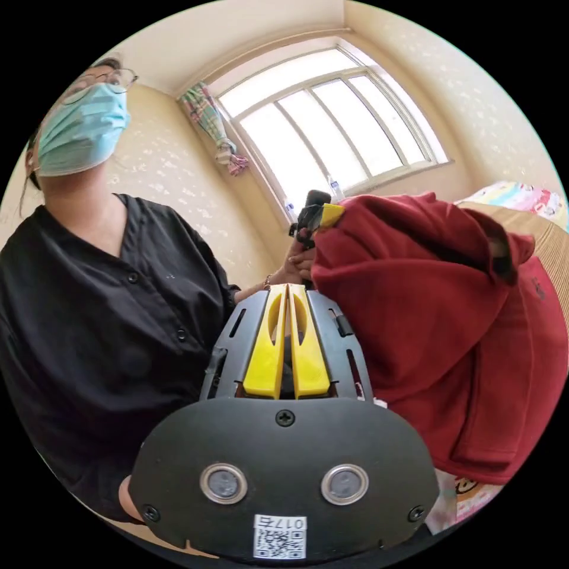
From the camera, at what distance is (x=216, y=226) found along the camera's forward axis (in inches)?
42.89

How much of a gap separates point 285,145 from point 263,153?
25.8cm

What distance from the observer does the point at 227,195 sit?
1.367 meters

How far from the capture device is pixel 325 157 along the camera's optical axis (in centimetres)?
137.3

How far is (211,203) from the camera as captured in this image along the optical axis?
1115mm

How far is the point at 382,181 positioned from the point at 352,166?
14.42 inches

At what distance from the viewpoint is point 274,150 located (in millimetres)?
1422

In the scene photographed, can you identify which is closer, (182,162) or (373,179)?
(182,162)

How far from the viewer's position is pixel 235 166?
49.39 inches

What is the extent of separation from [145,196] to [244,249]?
34.07 inches

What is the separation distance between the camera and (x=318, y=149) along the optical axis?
135.0 cm

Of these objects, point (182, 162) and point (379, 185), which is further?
point (379, 185)

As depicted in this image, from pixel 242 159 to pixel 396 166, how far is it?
1.603 m

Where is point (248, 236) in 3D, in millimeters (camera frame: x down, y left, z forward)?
(-500, 332, 1487)

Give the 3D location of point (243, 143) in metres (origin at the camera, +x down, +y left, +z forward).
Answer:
(-1.461, 0.403, 1.255)

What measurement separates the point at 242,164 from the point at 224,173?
0.759 feet

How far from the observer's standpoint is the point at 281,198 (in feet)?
5.169

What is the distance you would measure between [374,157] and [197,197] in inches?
69.02

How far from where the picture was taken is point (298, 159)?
1.439 metres

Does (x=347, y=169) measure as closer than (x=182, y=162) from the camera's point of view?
No

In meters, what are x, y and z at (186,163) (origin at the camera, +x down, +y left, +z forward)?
(-0.978, 0.749, 0.931)
